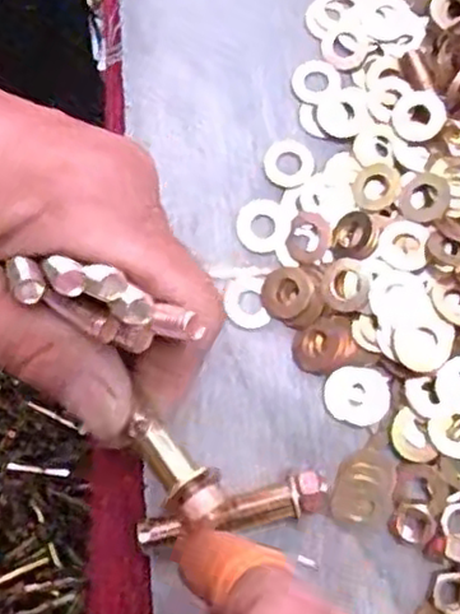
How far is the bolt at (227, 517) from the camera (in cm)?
22.8
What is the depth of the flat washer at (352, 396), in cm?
23.7
